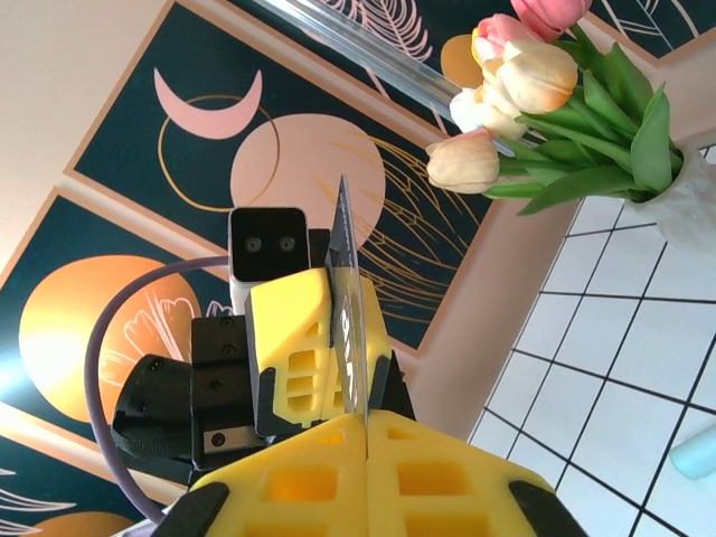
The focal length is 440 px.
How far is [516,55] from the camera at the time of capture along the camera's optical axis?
0.210 metres

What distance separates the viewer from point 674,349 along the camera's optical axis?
42.6 cm

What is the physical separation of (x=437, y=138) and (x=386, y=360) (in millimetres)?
658

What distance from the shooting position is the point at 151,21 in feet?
2.211

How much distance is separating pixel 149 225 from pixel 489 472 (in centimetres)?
70.3

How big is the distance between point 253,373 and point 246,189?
0.577 m

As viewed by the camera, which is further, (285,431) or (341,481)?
(285,431)

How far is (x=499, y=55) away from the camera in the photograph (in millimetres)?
238

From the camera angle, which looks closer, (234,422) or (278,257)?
(234,422)

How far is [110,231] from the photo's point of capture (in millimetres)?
665

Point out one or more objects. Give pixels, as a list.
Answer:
- card [349, 297]

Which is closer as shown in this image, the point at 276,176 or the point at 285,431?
the point at 285,431

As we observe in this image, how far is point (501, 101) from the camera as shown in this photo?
274mm

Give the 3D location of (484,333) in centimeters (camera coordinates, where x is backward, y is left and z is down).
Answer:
(-75.6, -21.8, 10.4)

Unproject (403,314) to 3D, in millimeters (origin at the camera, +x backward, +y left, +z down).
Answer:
(-740, -76, 70)

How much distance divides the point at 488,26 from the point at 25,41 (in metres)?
0.722

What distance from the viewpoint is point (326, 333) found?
0.151 m

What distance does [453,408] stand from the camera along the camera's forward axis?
29.38 inches
